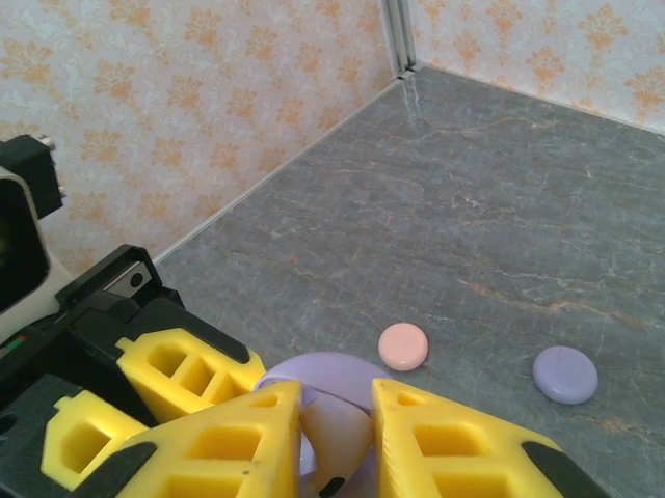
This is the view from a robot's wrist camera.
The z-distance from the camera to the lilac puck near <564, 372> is 34.4 centimeters.
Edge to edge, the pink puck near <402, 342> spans 4.8 centimeters.
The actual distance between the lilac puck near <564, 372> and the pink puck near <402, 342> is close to 14.3 centimeters.
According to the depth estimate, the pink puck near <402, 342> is 40.4 centimeters from the camera.
